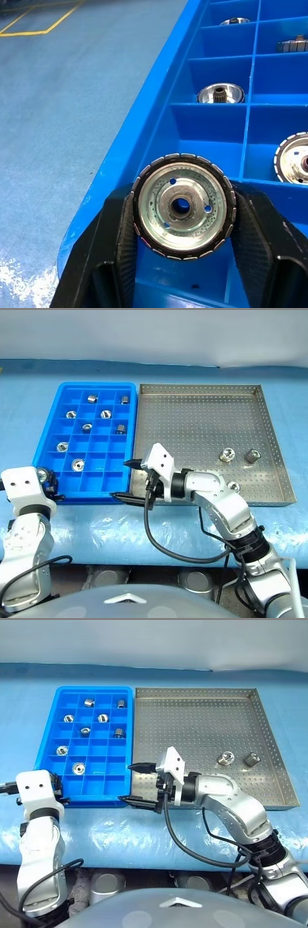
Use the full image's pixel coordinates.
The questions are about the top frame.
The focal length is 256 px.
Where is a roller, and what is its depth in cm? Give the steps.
Position in the image: (184, 205)
Opposite edges: (183, 154), (183, 260)
Apparent size = 260 - 154 = 106 px
Actual size ≈ 3.7 cm
Depth = focal length · actual size / apparent size = 256 · 3.7 / 106 = 8.9 cm
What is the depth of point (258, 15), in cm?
23.5
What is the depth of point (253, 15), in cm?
25.0
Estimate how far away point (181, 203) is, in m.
0.095
